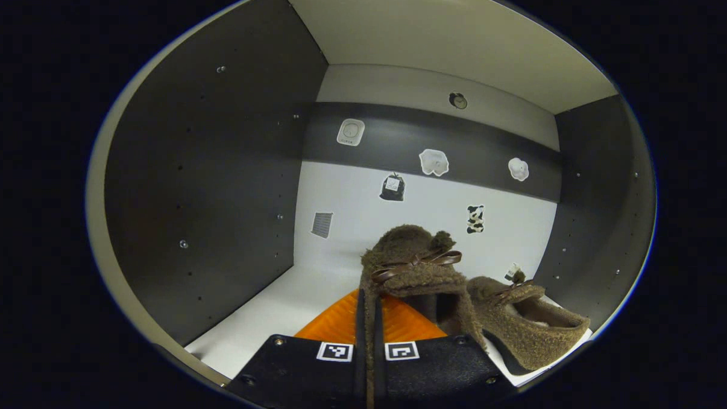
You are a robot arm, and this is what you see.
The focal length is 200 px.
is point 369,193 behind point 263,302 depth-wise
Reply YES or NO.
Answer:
YES
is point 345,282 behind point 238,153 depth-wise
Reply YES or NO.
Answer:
YES
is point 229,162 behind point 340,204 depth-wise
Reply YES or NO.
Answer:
NO
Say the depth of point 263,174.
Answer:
20.2cm
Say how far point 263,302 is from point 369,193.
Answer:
23.3cm
